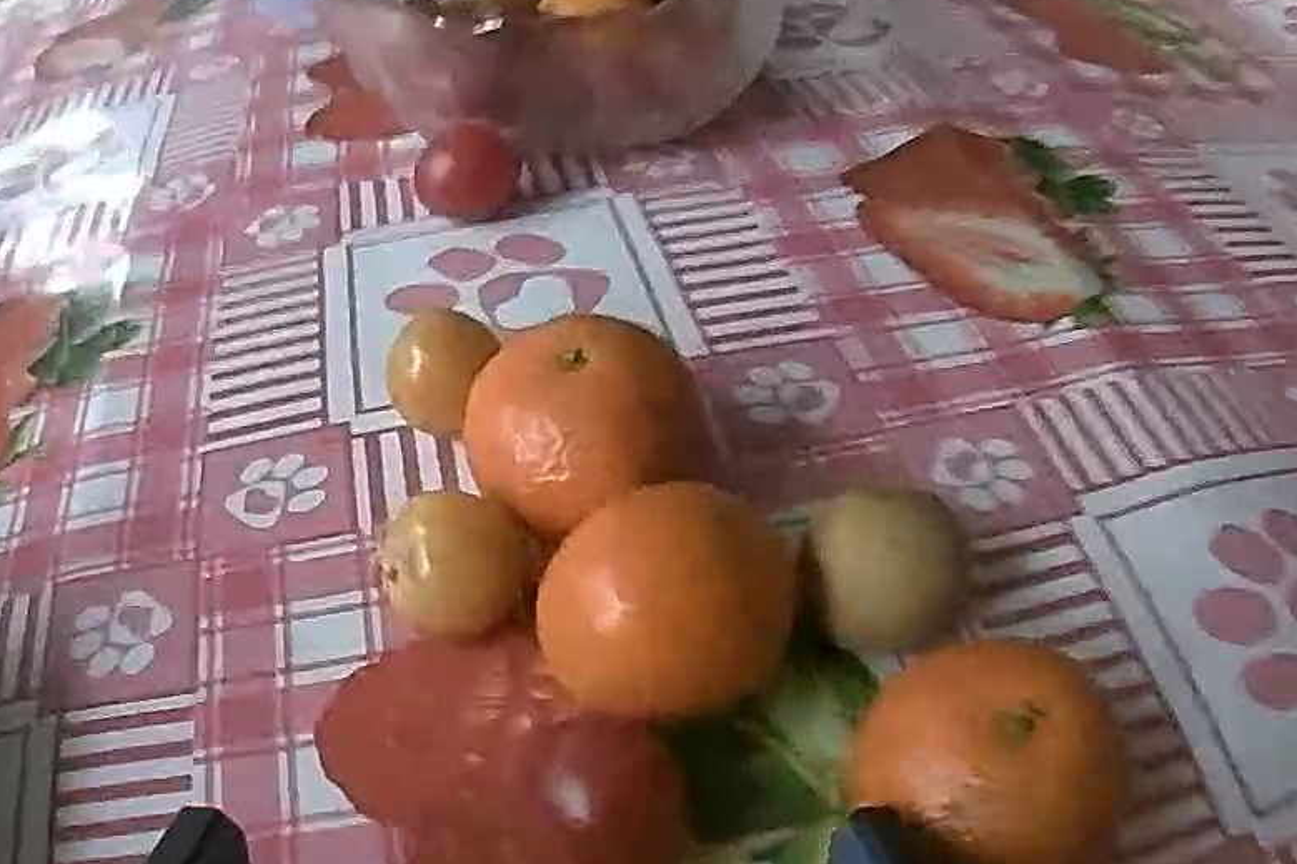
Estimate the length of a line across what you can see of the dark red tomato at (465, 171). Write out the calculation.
True size ≈ 2.4 cm
Endpoints: (415, 171), (518, 171)
Size in the image = 518 - 415 = 103 px
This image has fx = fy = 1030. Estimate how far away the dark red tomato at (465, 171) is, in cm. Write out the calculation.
Depth = focal length · true size / size in the image = 1030 · 2.4 / 103 = 24.0 cm
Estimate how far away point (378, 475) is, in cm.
18.9
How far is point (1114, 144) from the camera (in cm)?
24.9
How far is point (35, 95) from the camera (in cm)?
33.7
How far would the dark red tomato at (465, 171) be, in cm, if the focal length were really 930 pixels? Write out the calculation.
Depth = focal length · true size / size in the image = 930 · 2.4 / 103 = 21.7 cm
